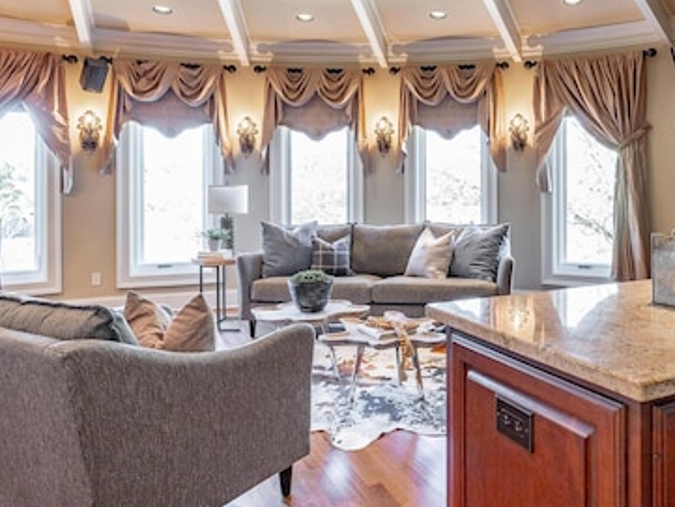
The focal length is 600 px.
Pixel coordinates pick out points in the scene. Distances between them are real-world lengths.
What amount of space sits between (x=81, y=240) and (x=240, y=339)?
76.4 inches

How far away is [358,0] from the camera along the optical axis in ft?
17.1

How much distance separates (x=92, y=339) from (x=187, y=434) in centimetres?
43

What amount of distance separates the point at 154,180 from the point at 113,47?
51.3 inches

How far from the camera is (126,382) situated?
5.99 feet

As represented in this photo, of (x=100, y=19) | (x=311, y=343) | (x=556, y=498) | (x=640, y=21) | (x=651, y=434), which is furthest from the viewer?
(x=100, y=19)

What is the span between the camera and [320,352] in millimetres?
4685

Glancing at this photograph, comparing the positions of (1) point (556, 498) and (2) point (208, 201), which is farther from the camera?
(2) point (208, 201)

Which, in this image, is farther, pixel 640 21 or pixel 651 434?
pixel 640 21

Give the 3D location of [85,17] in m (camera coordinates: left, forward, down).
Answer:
(2.16, 5.48, -2.07)

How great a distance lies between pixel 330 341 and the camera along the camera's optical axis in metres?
3.48

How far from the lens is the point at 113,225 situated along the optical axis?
613cm

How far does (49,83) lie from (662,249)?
5656 mm

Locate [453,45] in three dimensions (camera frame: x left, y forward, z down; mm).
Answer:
(-1184, 5833, -2126)

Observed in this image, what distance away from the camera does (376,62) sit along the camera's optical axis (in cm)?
608

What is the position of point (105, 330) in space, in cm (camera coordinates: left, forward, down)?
(65, 188, 21)

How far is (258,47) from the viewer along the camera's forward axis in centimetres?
617

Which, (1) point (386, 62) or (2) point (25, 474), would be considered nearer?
(2) point (25, 474)

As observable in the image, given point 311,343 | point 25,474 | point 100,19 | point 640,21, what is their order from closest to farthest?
point 25,474 → point 311,343 → point 640,21 → point 100,19

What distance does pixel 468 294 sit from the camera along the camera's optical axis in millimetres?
4655

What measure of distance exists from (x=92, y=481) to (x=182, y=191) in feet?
15.6

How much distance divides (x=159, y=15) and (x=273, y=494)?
15.2 feet

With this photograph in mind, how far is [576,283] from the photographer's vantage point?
5.60m
